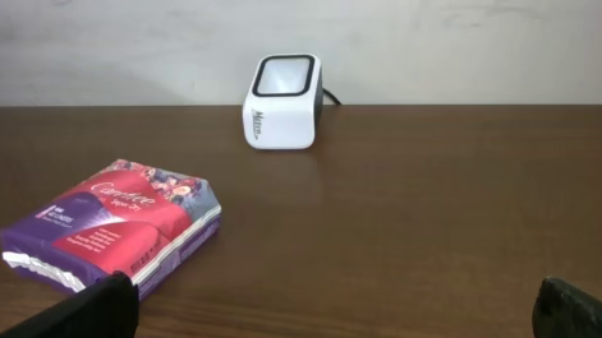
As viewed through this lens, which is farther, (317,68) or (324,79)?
(324,79)

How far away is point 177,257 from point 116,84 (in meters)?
0.477

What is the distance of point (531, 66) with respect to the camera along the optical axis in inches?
21.34

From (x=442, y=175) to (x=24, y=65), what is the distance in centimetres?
72.5

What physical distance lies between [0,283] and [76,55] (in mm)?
454

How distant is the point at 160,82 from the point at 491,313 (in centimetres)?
60.3

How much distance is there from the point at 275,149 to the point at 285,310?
25.2cm

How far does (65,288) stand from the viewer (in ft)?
1.114

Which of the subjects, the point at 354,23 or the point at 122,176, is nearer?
the point at 122,176

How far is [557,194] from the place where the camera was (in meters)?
0.387

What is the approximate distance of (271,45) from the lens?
24.28 inches

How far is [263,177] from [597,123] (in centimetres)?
42.9

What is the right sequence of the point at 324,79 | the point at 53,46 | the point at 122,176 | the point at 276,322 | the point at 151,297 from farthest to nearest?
the point at 53,46 → the point at 324,79 → the point at 122,176 → the point at 151,297 → the point at 276,322

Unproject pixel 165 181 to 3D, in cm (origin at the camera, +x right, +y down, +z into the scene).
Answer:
(-11.9, 1.1, 38.0)

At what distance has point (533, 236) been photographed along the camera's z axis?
34.2 centimetres

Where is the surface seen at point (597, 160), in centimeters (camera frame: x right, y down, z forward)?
(32.5, -0.9, 42.7)

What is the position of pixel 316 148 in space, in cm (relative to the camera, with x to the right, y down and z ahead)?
(2.0, -2.6, 52.0)

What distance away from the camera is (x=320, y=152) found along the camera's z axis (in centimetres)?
51.3

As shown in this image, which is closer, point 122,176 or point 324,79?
point 122,176

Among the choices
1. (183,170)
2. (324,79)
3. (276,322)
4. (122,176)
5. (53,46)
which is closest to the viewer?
(276,322)

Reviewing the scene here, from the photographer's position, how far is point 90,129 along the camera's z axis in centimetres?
65.3

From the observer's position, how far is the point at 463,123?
53.6cm

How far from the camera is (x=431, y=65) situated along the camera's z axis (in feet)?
1.889
